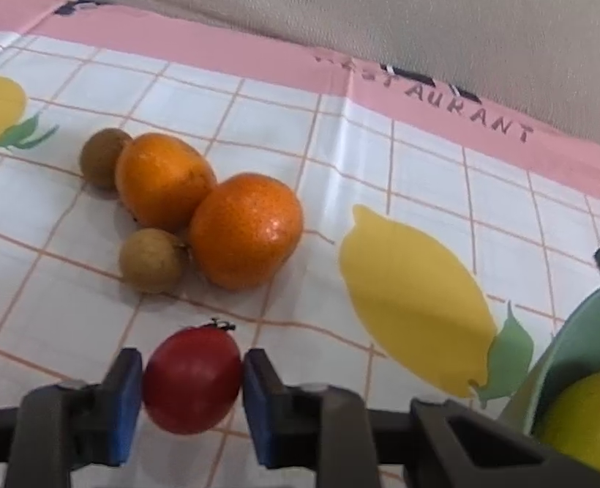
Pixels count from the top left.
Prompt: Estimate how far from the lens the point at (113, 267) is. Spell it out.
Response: Twenty-three centimetres

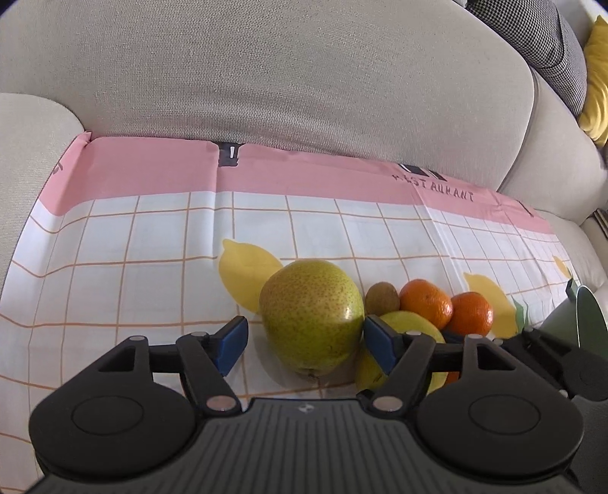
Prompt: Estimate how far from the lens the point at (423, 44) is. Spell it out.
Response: Twenty-nine centimetres

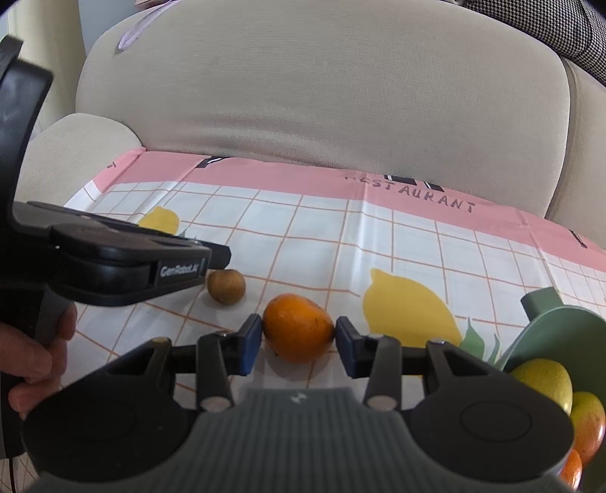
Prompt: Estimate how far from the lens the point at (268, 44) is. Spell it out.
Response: Thirty-three centimetres

